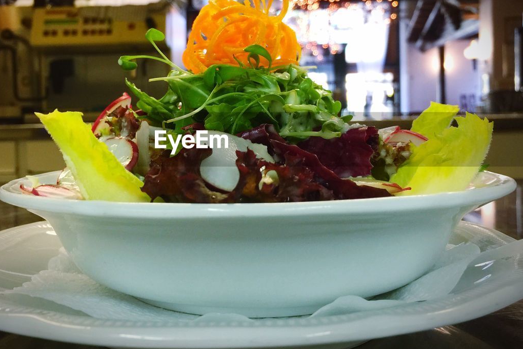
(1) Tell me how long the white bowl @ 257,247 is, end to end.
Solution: 207 millimeters.
